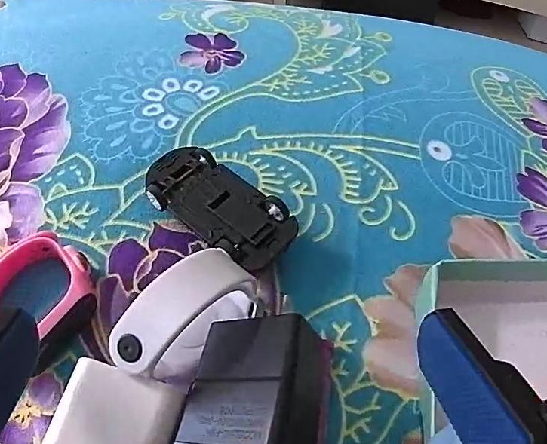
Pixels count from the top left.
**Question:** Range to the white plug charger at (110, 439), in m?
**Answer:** Around 0.131 m.

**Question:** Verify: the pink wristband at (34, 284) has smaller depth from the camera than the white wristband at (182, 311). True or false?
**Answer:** false

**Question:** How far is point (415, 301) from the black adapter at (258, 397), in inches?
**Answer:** Estimated: 3.6 in.

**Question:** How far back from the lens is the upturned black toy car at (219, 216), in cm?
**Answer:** 19.2 cm, roughly.

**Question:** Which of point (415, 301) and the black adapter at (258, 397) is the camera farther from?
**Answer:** Probably point (415, 301).

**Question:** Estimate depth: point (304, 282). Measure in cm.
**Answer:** I'd estimate 20.1 cm.

